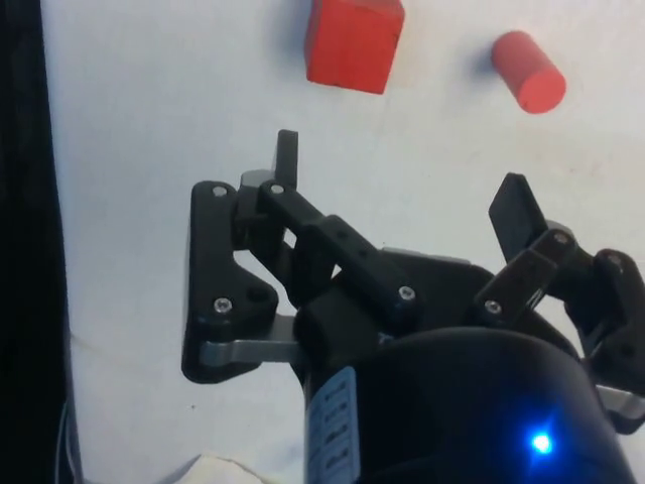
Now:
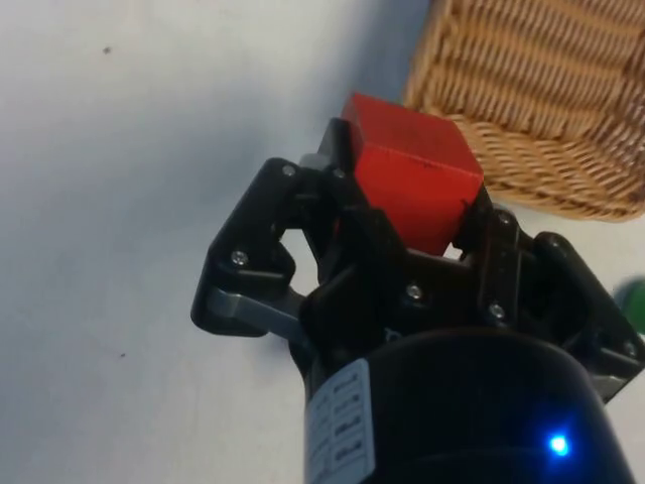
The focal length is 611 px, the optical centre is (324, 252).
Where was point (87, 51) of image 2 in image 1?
out of view
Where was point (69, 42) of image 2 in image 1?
out of view
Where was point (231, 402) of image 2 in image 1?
[416, 124]
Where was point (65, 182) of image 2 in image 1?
out of view
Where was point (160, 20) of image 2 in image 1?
out of view
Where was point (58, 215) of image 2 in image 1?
out of view
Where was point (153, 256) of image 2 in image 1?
out of view
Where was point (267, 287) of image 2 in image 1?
moved
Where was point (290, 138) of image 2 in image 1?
out of view
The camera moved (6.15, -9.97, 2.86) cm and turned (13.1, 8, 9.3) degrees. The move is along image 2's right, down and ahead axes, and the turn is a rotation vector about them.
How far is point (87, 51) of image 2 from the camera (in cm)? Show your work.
Match in image 1: out of view, so can't triangulate
Depth by eye ≈ 31.2 cm
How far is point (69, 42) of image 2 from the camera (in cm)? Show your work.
Match in image 1: out of view, so can't triangulate
Depth by eye ≈ 30.9 cm
